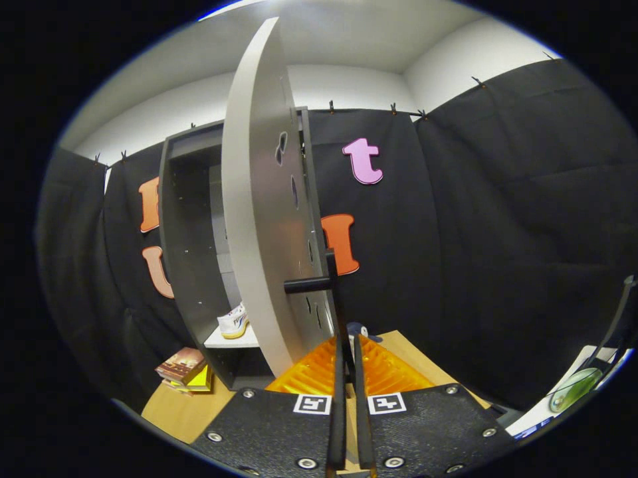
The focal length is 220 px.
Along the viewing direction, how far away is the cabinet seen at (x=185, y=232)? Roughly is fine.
0.51 m
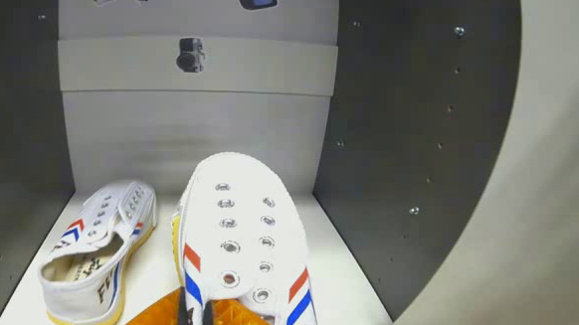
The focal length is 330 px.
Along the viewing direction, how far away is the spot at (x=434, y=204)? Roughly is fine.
0.22 m
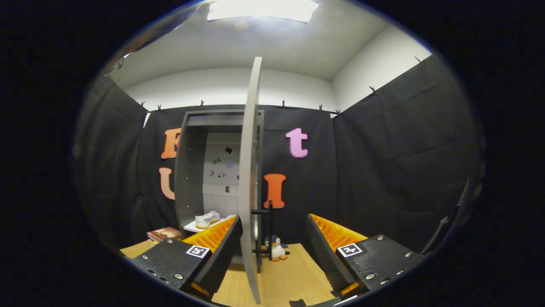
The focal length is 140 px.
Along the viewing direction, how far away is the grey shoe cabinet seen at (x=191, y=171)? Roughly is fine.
0.60 m
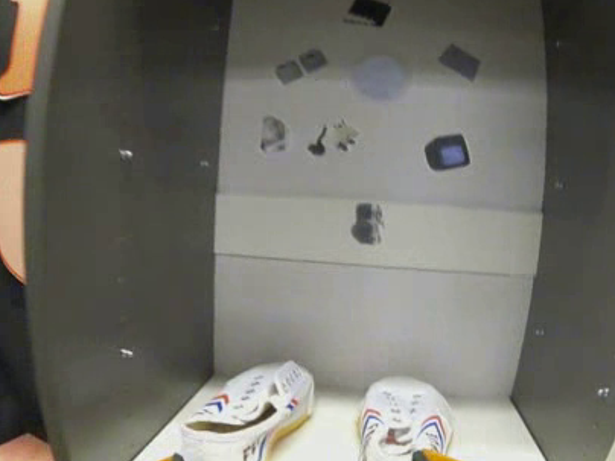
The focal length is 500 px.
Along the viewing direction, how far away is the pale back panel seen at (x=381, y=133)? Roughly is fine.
0.49 m
